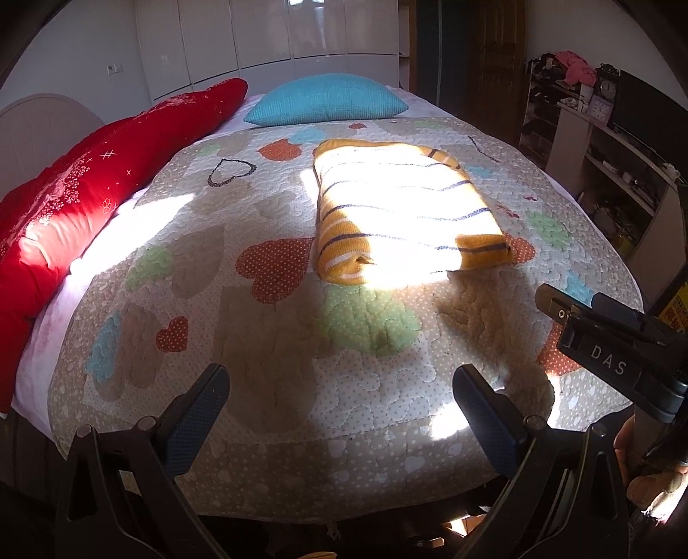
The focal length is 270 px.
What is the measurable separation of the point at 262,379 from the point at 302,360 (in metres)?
0.04

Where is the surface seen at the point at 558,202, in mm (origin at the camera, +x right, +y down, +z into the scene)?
(399, -158, 345)

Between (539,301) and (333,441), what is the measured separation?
0.17m

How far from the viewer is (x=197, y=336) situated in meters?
0.22

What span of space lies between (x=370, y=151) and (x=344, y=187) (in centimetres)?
10.4

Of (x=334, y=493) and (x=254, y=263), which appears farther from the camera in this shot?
(x=254, y=263)

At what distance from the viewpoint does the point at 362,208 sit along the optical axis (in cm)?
24.0

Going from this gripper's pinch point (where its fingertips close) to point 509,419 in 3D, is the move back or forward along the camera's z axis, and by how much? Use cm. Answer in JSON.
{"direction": "back", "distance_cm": 6.3}

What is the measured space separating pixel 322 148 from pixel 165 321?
347 millimetres

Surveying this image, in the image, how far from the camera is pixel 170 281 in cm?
27.5

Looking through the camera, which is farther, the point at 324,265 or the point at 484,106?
the point at 484,106

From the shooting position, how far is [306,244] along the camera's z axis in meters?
0.29

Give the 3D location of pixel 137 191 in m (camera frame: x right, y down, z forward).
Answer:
(-0.505, -0.239, 0.479)

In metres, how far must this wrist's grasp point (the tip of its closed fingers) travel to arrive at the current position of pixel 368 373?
0.07

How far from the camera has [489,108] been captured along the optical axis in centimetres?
197.9

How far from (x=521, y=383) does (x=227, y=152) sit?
67.9 centimetres

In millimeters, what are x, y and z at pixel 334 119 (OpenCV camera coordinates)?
(-18, -460, 616)

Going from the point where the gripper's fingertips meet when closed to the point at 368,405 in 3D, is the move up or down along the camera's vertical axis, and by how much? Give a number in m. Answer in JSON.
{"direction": "down", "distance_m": 0.051}

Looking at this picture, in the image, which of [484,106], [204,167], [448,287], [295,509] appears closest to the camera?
[295,509]

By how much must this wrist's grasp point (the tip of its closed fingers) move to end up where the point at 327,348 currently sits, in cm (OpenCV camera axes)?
(-1.1, 1.3, 7.7)

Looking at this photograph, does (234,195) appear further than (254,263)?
Yes

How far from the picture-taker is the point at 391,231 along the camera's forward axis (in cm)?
22.8

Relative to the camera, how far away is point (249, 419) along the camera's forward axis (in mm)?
174

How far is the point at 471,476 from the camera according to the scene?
0.15 m

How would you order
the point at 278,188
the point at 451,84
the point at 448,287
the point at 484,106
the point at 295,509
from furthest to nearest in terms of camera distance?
the point at 451,84, the point at 484,106, the point at 278,188, the point at 448,287, the point at 295,509

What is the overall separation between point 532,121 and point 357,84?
201.4 centimetres

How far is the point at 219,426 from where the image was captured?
0.17 meters
